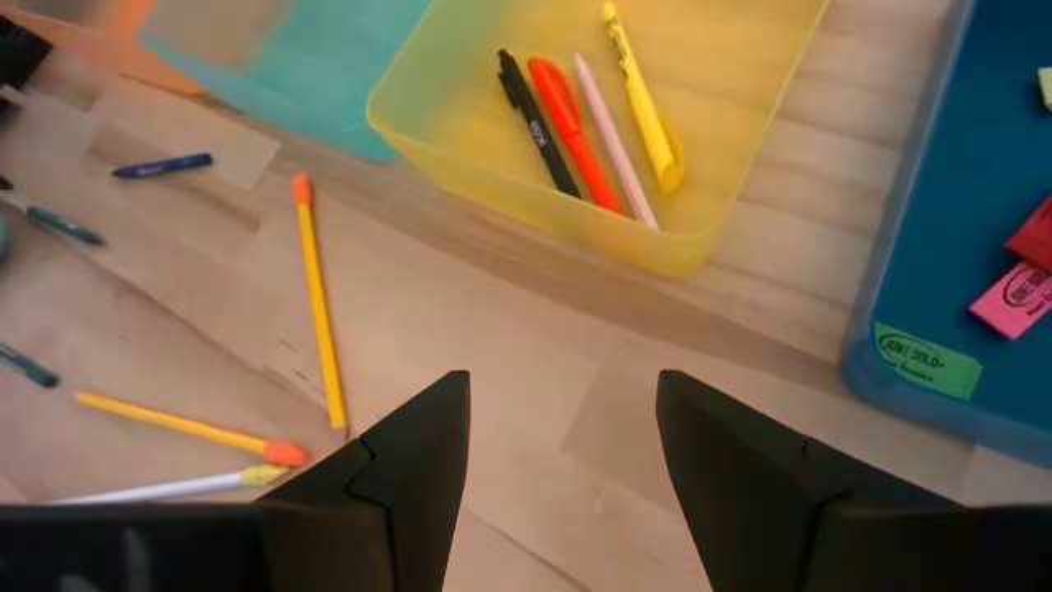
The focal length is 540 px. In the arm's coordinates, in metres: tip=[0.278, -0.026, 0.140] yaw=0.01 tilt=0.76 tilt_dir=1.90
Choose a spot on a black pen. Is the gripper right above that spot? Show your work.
Black pen: pixel (521, 109)
Spot straight below the gripper: (640, 446)
Offset right in the image: about -0.055 m
Offset up in the image: about 0.195 m
Image right, in the arm's axes = (cos(yaw), sin(yaw)) = (cos(0.01), sin(0.01)) = (1.000, 0.010)
Image up, in the arm's axes = (-sin(yaw), cos(yaw)) = (-0.010, 1.000)
Move = offset right * image right + offset up * image up = -0.055 * (1.000, 0.010) + 0.195 * (-0.010, 1.000) = (-0.057, 0.194) m
Goal = tip + move = (0.278, -0.026) + (-0.057, 0.194) = (0.221, 0.168) m
Length of the move = sqrt((-0.057)^2 + 0.194^2) = 0.202 m
Lined up (within 0.02 m)? 0.202 >= 0.02, so no
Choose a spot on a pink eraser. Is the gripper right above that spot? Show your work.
Pink eraser: pixel (1010, 300)
Spot straight below the gripper: (640, 446)
Offset right in the image: about 0.157 m
Offset up in the image: about 0.055 m
Image right, in the arm's axes = (cos(yaw), sin(yaw)) = (cos(0.01), sin(0.01)) = (1.000, 0.010)
Image up, in the arm's axes = (-sin(yaw), cos(yaw)) = (-0.010, 1.000)
Move = offset right * image right + offset up * image up = 0.157 * (1.000, 0.010) + 0.055 * (-0.010, 1.000) = (0.156, 0.057) m
Goal = tip + move = (0.278, -0.026) + (0.156, 0.057) = (0.434, 0.031) m
Length of the move = sqrt(0.156^2 + 0.057^2) = 0.166 m
Lined up (within 0.02 m)? 0.166 >= 0.02, so no
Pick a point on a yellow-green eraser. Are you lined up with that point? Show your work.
Yellow-green eraser: pixel (924, 357)
Spot straight below the gripper: (640, 446)
Offset right in the image: about 0.121 m
Offset up in the image: about 0.034 m
Image right, in the arm's axes = (cos(yaw), sin(yaw)) = (cos(0.01), sin(0.01)) = (1.000, 0.010)
Image up, in the arm's axes = (-sin(yaw), cos(yaw)) = (-0.010, 1.000)
Move = offset right * image right + offset up * image up = 0.121 * (1.000, 0.010) + 0.034 * (-0.010, 1.000) = (0.121, 0.035) m
Goal = tip + move = (0.278, -0.026) + (0.121, 0.035) = (0.399, 0.009) m
Length of the move = sqrt(0.121^2 + 0.035^2) = 0.126 m
Lined up (within 0.02 m)? 0.126 >= 0.02, so no
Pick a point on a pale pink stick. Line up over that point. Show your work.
Pale pink stick: pixel (613, 137)
Spot straight below the gripper: (640, 446)
Offset right in the image: about -0.002 m
Offset up in the image: about 0.164 m
Image right, in the arm's axes = (cos(yaw), sin(yaw)) = (cos(0.01), sin(0.01)) = (1.000, 0.010)
Image up, in the arm's axes = (-sin(yaw), cos(yaw)) = (-0.010, 1.000)
Move = offset right * image right + offset up * image up = -0.002 * (1.000, 0.010) + 0.164 * (-0.010, 1.000) = (-0.004, 0.164) m
Goal = tip + move = (0.278, -0.026) + (-0.004, 0.164) = (0.274, 0.138) m
Length of the move = sqrt((-0.004)^2 + 0.164^2) = 0.164 m
Lined up before the move (within 0.02 m)? 0.164 >= 0.02, so no
